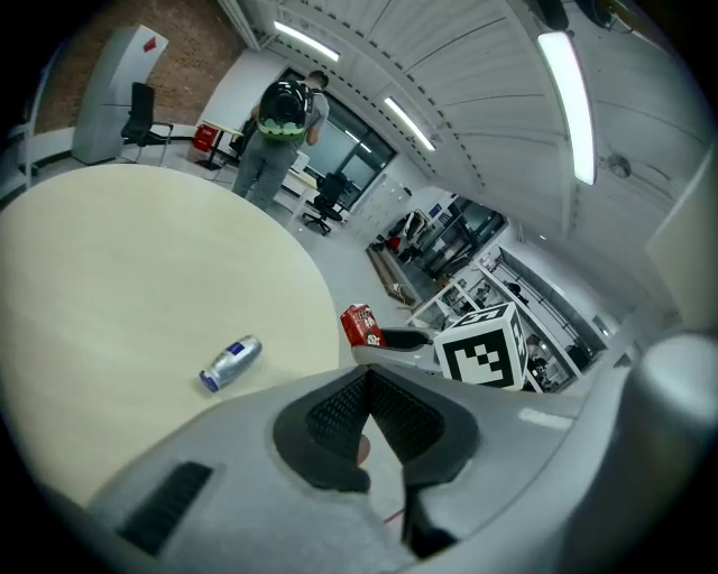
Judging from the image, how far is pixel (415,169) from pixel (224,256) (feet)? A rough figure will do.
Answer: 17 feet
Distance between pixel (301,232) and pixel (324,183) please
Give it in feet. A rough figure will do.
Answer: 3 feet
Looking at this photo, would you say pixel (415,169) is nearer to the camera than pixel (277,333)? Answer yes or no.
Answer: no
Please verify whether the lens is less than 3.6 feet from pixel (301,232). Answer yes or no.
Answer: no
